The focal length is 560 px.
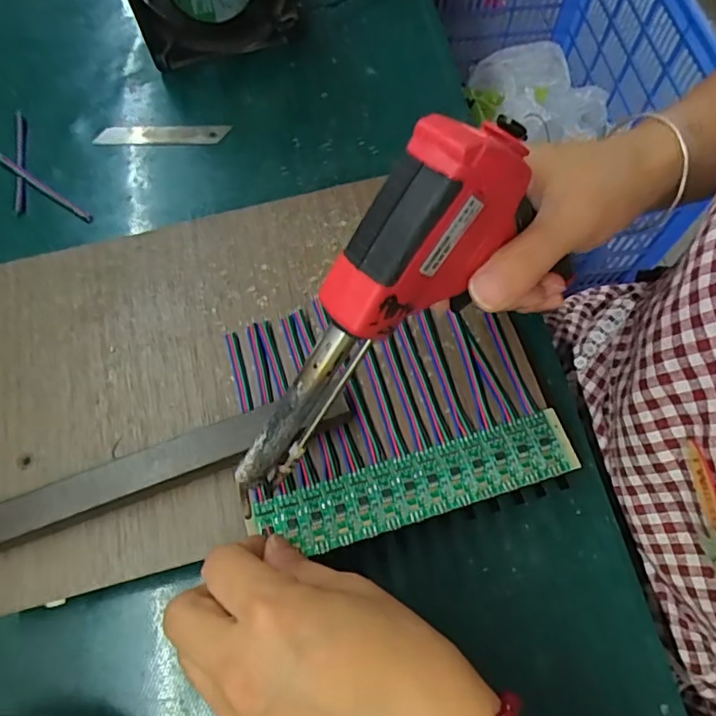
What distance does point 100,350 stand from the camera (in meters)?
0.314

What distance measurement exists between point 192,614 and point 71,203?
31.8cm

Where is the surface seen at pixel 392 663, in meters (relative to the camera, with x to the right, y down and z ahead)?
(0.012, 0.102, 0.185)

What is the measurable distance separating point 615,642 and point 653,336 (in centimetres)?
15.1

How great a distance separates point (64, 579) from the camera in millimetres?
268

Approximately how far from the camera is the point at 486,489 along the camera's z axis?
0.902 feet

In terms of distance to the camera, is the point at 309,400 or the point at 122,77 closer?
the point at 309,400

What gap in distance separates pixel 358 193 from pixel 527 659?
0.276 m

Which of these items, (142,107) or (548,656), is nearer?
(548,656)

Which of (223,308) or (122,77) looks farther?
(122,77)

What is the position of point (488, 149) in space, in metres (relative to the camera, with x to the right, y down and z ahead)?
(0.044, -0.070, 0.186)

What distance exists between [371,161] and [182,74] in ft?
0.581

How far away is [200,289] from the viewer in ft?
1.077

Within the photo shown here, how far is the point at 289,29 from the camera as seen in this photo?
44.7cm

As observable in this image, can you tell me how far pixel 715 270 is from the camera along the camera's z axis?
22.4cm

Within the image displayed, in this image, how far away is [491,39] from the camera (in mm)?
1318

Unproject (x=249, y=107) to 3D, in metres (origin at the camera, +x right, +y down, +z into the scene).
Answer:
(-0.084, -0.193, 0.429)

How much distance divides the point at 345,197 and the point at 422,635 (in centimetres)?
25.4

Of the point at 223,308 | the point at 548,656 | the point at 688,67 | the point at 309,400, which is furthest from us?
the point at 688,67

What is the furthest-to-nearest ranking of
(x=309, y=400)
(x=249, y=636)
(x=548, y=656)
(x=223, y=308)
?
(x=223, y=308), (x=548, y=656), (x=309, y=400), (x=249, y=636)

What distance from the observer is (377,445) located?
0.939 ft

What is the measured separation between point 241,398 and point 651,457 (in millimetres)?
210

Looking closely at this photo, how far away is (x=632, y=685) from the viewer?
0.265 metres
